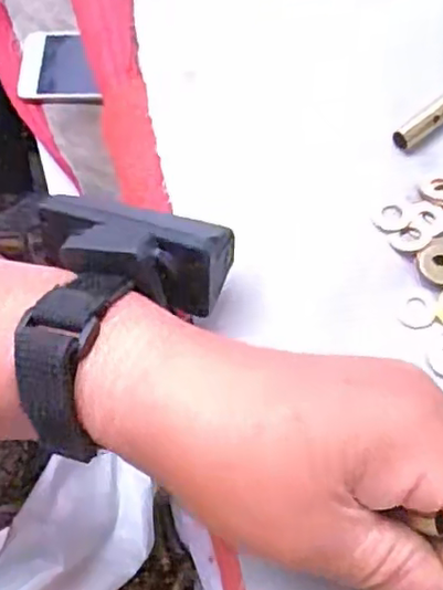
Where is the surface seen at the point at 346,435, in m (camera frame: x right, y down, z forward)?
(0.034, 0.039, 0.185)

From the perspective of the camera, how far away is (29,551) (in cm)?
36.8

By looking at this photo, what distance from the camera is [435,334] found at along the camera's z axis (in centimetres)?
27.6

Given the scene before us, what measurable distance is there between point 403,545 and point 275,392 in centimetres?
6.0

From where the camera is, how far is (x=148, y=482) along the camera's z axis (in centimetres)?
44.8

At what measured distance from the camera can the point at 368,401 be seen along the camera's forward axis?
0.190m

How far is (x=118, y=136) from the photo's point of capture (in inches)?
12.85

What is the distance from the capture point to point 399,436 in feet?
0.600

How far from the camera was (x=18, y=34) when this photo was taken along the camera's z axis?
626 mm

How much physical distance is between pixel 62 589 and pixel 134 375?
24.1 centimetres

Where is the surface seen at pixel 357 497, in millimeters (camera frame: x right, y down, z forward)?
(38, 58, 190)

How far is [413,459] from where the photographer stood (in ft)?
0.598

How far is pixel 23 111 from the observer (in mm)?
605

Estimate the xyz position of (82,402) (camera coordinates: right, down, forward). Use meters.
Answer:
(-0.042, 0.033, 0.206)
